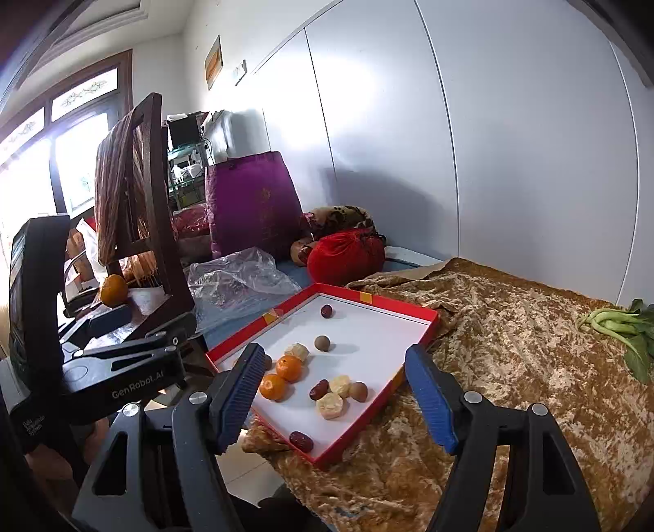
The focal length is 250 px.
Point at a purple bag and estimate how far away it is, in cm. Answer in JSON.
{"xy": [253, 204], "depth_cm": 59.3}
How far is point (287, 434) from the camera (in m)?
0.24
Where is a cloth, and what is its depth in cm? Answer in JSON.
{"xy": [509, 342], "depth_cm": 29.1}
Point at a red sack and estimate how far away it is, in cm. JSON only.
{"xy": [346, 255], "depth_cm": 50.4}
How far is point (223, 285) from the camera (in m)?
0.53
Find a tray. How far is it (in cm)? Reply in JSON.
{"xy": [371, 331], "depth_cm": 37.5}
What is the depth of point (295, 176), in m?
0.87
